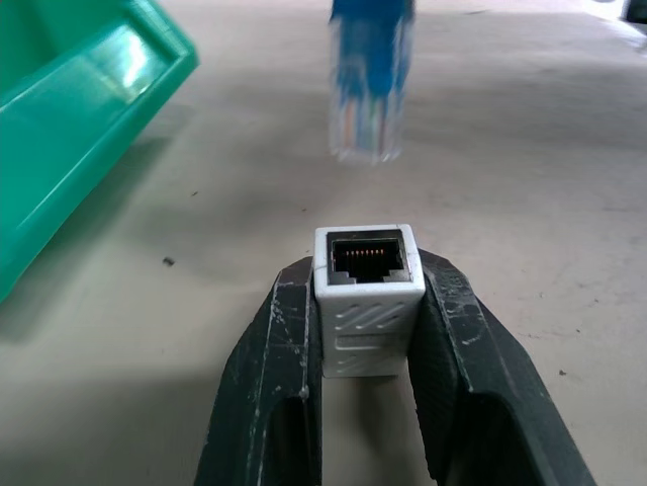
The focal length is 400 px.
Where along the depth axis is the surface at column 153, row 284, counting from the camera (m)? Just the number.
0.113
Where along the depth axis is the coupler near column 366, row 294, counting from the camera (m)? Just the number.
0.075
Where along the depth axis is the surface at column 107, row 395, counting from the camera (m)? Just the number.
0.090
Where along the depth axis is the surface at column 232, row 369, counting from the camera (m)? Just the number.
0.063
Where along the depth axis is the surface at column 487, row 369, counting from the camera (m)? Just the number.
0.060
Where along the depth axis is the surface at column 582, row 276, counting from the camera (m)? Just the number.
0.112
